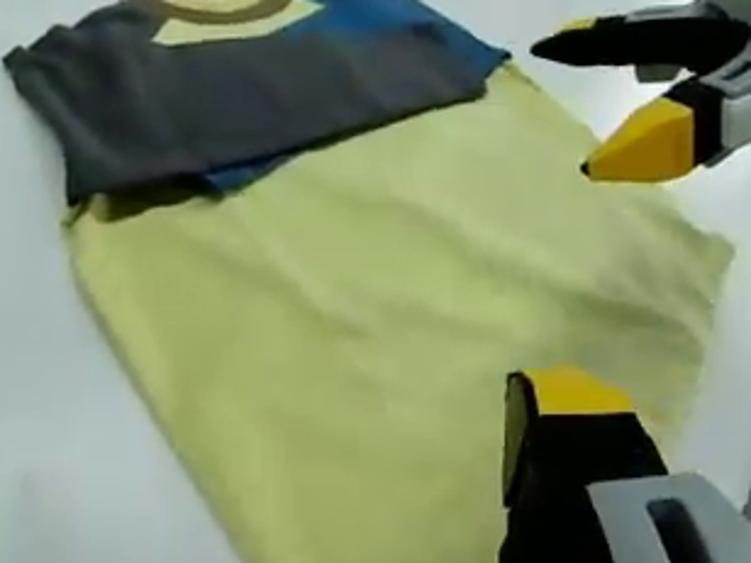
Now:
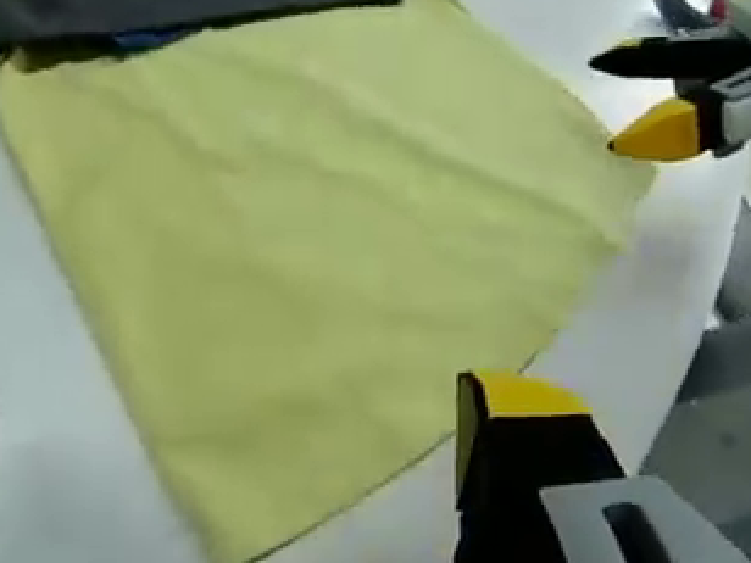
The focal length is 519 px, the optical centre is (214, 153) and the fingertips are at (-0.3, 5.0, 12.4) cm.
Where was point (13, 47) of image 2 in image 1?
[91, 194]
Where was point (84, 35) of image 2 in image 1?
[172, 175]
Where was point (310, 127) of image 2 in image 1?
[424, 263]
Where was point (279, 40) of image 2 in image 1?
[377, 158]
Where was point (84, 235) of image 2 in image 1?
[209, 440]
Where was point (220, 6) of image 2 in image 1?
[309, 120]
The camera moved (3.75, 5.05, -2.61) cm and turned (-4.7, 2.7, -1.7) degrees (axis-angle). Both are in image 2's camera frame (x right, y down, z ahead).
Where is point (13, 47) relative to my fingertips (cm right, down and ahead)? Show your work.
Same point in image 1: (91, 194)
Lens distortion: too large to triangulate
Estimated depth ≈ 25.2 cm
Right of the camera ≈ -10.5 cm
Down from the camera ≈ -5.5 cm
From the fingertips = (right, down, depth) - fingertips = (-10.5, -5.5, 25.2) - (-0.3, 5.0, 12.4) = (-10.2, -10.5, 12.8) cm
Between the fingers? no
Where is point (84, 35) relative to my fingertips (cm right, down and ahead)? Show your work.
Same point in image 1: (172, 175)
Lens distortion: small
Without the rotation = (172, 175) rotated by (4.7, -2.7, 1.7) degrees = (147, 131)
Disparity in y = 131 - 35 = 96 px
Pixels from centre = 131 - 153 = -22 px
Depth = (focal length * move down - pixels from centre * move ahead) / disparity = (519 * 5.05 - (-22) * (-2.61)) / 96 = (2620.95 - 57.42) / 96 = 2563.53 / 96 = 26.7 cm
Right of the camera ≈ -7.0 cm
Down from the camera ≈ -6.3 cm
From the fingertips = (right, down, depth) - fingertips = (-7.0, -6.3, 26.7) - (-0.3, 5.0, 12.4) = (-6.7, -11.3, 14.3) cm
Between the fingers? no
